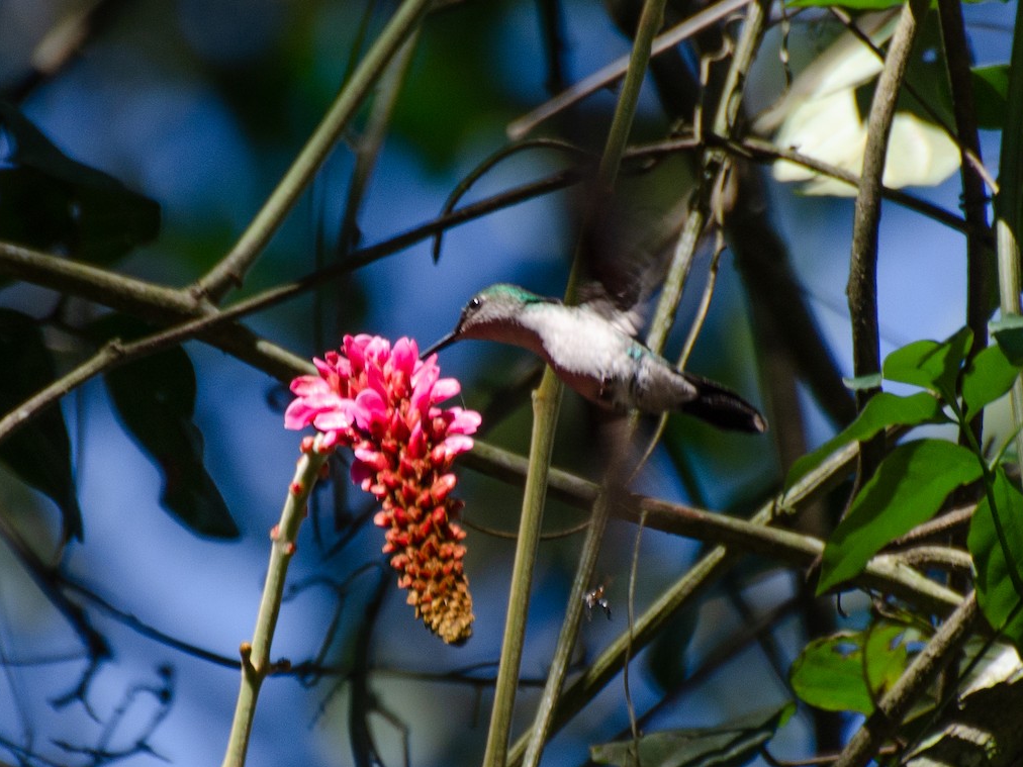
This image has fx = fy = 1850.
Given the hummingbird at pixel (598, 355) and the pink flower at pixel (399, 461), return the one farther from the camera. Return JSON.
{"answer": "hummingbird"}

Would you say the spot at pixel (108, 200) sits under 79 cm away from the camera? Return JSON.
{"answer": true}

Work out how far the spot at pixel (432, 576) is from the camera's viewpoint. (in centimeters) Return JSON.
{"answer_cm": 40.3}

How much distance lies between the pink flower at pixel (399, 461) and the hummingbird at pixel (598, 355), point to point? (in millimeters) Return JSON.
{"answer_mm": 111}

